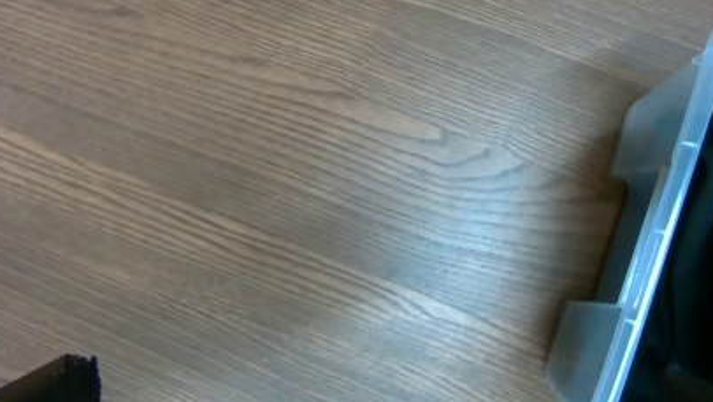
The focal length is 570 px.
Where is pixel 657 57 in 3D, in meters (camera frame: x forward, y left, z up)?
(0.438, -0.237, 0.113)

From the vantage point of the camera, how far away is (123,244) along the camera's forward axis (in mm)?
438

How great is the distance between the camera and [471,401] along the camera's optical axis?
0.43m

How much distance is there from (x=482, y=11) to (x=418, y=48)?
58mm

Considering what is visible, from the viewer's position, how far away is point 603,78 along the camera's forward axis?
0.44 metres

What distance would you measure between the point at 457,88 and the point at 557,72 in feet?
0.26

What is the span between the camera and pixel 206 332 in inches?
17.09

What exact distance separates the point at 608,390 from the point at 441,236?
0.17 m

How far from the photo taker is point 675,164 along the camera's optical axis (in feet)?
0.99

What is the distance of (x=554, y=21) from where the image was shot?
1.445ft

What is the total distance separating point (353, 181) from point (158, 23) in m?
0.20

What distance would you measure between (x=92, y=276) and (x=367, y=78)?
0.26m

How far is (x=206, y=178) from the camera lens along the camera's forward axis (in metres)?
0.44

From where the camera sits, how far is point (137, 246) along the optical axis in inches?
17.23

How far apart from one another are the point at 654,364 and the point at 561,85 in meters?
0.21

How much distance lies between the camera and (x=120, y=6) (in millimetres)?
446

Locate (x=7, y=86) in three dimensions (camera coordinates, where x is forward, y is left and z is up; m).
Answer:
(0.444, 0.270, 0.089)

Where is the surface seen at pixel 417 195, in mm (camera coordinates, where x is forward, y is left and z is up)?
(436, -47, 4)
